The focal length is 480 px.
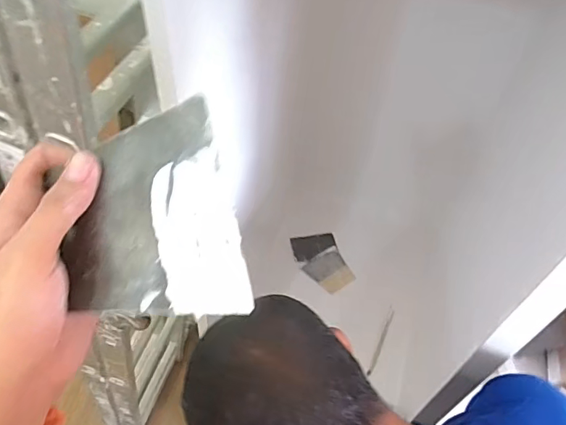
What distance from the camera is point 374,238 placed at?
1115 mm

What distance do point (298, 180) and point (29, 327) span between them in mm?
965

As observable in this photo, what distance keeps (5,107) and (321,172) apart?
751mm

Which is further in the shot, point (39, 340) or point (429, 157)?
point (429, 157)

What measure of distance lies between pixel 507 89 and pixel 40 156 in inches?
31.45

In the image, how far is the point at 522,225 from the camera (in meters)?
0.873

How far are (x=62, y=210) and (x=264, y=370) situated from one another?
0.243m

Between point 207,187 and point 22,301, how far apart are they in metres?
0.097

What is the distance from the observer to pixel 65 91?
0.448m

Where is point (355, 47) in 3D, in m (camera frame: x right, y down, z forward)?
(0.148, -0.335, 0.967)

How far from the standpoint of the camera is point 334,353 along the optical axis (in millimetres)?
454

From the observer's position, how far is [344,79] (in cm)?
101.2

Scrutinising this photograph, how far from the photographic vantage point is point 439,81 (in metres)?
0.912

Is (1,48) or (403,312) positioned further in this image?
(403,312)

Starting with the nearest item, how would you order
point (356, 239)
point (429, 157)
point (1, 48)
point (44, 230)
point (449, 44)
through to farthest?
point (44, 230)
point (1, 48)
point (449, 44)
point (429, 157)
point (356, 239)

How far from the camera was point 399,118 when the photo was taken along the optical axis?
0.999 meters

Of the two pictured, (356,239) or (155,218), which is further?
(356,239)

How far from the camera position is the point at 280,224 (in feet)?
3.893

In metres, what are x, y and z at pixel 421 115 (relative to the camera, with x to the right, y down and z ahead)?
(0.281, -0.196, 0.966)

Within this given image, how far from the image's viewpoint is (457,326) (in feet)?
3.259

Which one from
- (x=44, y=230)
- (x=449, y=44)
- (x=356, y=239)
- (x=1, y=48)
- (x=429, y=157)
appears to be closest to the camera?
(x=44, y=230)

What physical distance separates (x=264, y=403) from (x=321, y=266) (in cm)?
76.8

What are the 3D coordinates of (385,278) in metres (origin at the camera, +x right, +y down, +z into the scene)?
(0.238, 0.154, 1.106)
